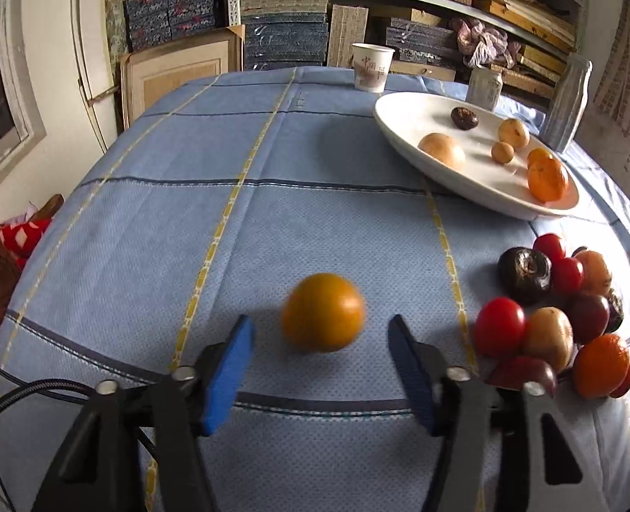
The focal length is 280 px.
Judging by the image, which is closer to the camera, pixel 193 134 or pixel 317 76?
pixel 193 134

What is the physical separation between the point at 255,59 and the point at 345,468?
141.0 centimetres

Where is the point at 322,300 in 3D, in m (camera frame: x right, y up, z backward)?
(0.003, -0.018, -0.111)

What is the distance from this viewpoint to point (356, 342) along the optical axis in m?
0.14

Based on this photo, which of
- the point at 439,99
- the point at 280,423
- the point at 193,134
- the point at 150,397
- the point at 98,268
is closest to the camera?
the point at 150,397

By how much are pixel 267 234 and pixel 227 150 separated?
0.13 m

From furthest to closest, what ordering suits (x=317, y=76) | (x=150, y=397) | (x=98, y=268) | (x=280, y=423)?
(x=317, y=76), (x=98, y=268), (x=280, y=423), (x=150, y=397)

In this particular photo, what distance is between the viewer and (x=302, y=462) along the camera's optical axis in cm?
9.6

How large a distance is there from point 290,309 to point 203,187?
15.1 cm

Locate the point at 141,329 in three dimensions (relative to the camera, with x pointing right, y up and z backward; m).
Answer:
(-0.100, -0.043, -0.132)

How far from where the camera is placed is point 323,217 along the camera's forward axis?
193 millimetres

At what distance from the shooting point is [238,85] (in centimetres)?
41.1

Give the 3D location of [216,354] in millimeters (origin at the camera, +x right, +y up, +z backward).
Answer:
(-33, -33, -85)

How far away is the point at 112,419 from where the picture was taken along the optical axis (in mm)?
49

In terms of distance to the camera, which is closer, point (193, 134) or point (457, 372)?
point (457, 372)

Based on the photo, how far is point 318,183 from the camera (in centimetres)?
21.9

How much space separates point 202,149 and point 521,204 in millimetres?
297

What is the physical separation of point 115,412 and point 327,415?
0.295 ft

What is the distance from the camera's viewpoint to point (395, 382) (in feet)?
0.40

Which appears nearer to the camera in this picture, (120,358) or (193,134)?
(120,358)

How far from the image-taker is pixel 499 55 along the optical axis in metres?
0.83

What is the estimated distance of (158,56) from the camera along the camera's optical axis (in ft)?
2.84

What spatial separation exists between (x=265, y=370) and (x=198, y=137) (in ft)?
0.87
